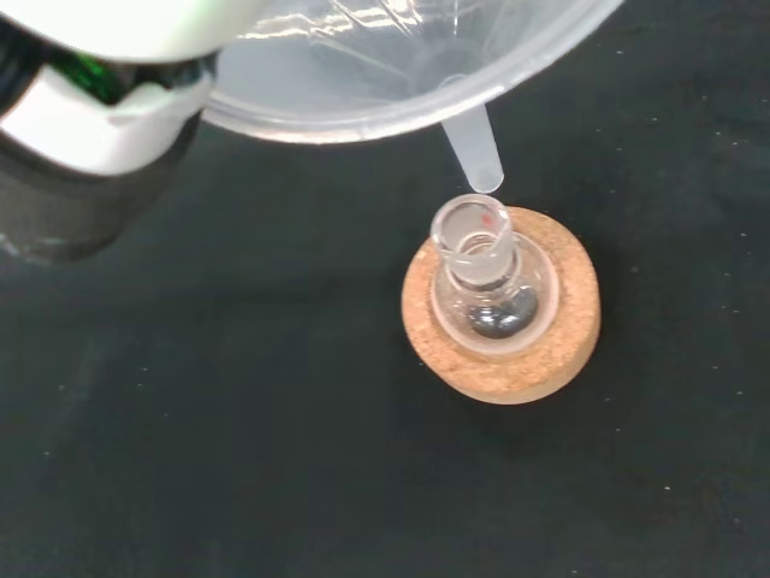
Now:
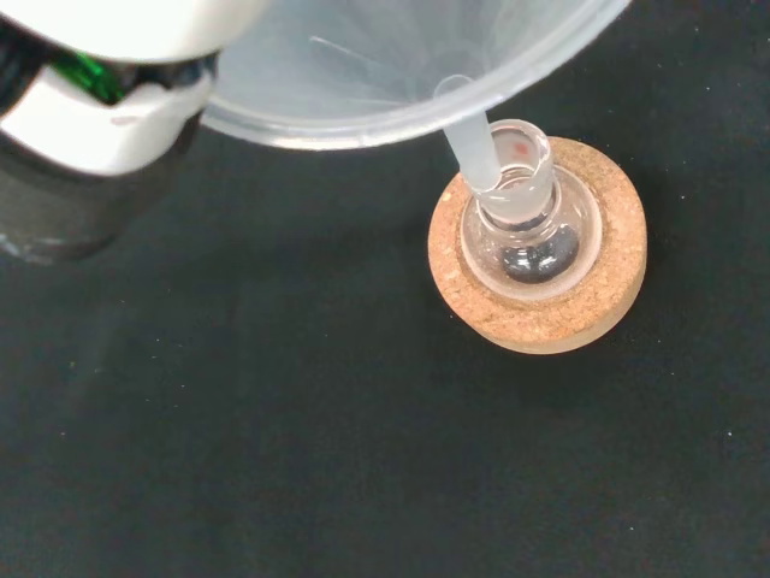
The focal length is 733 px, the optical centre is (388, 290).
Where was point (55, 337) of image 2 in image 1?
[48, 363]
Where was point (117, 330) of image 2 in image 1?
[107, 360]
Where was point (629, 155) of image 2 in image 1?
[590, 228]
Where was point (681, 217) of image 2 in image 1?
[633, 286]
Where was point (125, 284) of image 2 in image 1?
[119, 317]
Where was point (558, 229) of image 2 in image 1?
[519, 290]
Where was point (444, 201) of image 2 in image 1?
[419, 259]
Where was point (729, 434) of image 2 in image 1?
[667, 488]
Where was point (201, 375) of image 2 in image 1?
[184, 406]
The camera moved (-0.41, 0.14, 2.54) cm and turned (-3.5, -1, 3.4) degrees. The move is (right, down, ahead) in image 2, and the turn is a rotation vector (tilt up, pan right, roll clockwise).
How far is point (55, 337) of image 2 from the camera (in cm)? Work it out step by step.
Same point in image 1: (48, 363)
Lens distortion: small
Without the rotation = (48, 363) rotated by (3.5, 1, -3.4) degrees = (69, 337)
Shift in x = 69 − 55 = 14 px
Pixels from centre = 69 − 388 = -319 px
Depth = (focal length × move right − pixels from centre × move ahead) ÷ shift = (733 × (-0.41) − (-319) × 2.54) ÷ 14 = (-300.53 − (-810.26)) ÷ 14 = 509.73 ÷ 14 = 36.4 cm
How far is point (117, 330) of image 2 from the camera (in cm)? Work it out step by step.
Same point in image 1: (107, 360)
Lens distortion: small
Without the rotation = (107, 360) rotated by (3.5, 1, -3.4) degrees = (126, 331)
Shift in x = 126 − 117 = 9 px, too small to triangulate
Depth by eye ≈ 35.2 cm
